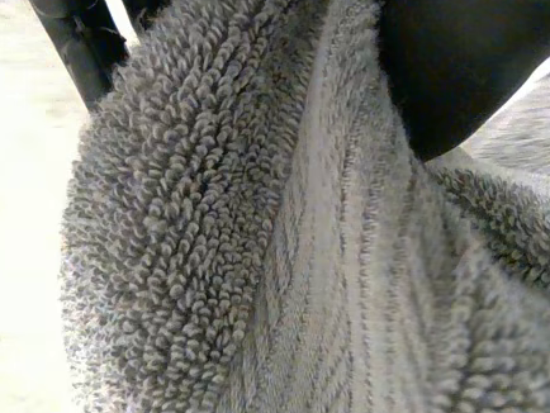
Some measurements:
1. What's the spatial distance between the point at (51,283) and the point at (52,203) (cm)? Just the number.
8.4
2. The point at (52,203) — depth (cm)? Just the number.
53.3
3. So how far is the point at (10,34) from the point at (32,343) (cm)? Just the number.
32.1
4. I'd like the distance from the camera to the point at (51,283). Answer in cm. Just the number.
53.3
